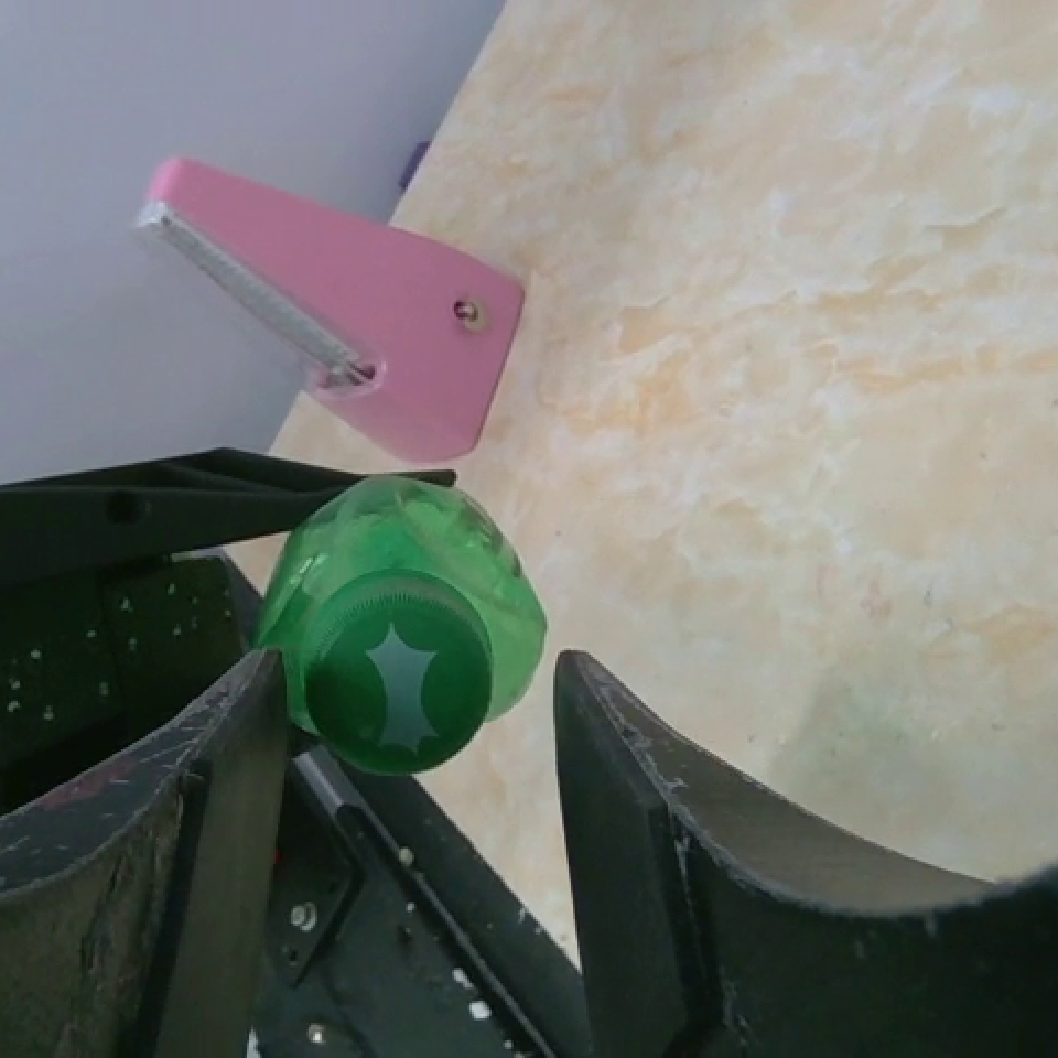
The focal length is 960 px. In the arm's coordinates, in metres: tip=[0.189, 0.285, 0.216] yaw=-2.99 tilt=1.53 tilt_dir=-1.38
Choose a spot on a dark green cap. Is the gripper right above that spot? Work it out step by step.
Dark green cap: at (391, 651)
Spot straight below the gripper: (422, 666)
Error right in the picture ~ -0.001 m
Error up in the picture ~ 0.001 m
Picture right, in the arm's axes = (cos(yaw), sin(yaw)) = (cos(-2.99), sin(-2.99)) = (-0.989, -0.151)
Picture up, in the arm's axes = (-sin(yaw), cos(yaw)) = (0.151, -0.989)
Move = error right * picture right + error up * picture up = -0.001 * (-0.989, -0.151) + 0.001 * (0.151, -0.989) = (0.001, -0.001) m
New position = tip + move = (0.189, 0.285) + (0.001, -0.001) = (0.190, 0.284) m
Distance to move = sqrt(0.001**2 + (-0.001)**2) = 0.001 m
Lined up (within 0.02 m)? 0.001 < 0.02, so yes
